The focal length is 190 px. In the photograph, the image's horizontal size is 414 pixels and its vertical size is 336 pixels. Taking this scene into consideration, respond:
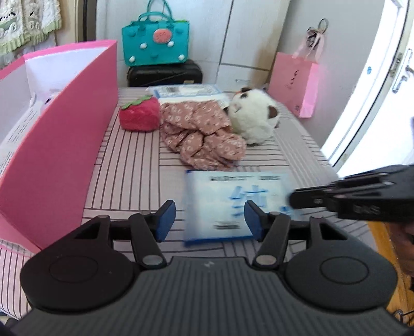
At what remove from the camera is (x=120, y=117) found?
228mm

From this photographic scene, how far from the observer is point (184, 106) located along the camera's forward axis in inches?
8.23

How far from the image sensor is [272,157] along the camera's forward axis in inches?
10.35

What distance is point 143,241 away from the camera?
7.0 centimetres

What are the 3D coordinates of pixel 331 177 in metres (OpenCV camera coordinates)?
(0.193, 0.027, 0.259)

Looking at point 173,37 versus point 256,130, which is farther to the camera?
point 173,37

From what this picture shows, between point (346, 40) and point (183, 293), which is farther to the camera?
point (346, 40)

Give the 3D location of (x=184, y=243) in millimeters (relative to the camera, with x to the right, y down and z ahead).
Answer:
(-20, 72, 156)

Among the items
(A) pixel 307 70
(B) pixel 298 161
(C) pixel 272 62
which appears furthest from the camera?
(C) pixel 272 62

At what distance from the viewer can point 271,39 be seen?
36.13 inches

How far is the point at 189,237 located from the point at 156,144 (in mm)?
127

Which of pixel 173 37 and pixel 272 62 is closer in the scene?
pixel 173 37

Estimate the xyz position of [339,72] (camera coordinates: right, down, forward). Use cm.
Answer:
(51.4, -34.1, 56.7)

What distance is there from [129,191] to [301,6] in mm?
1168

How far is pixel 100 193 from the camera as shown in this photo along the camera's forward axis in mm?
172

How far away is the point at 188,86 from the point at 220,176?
20.5 cm

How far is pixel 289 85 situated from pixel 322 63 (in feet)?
0.636

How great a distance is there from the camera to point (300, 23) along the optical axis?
74.7cm

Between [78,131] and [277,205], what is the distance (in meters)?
0.207

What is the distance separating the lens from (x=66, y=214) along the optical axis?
0.114m

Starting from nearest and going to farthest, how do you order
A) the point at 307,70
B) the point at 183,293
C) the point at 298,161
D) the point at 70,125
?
the point at 183,293
the point at 70,125
the point at 298,161
the point at 307,70

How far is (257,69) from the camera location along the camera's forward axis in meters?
1.054

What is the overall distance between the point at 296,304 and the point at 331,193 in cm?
13.6
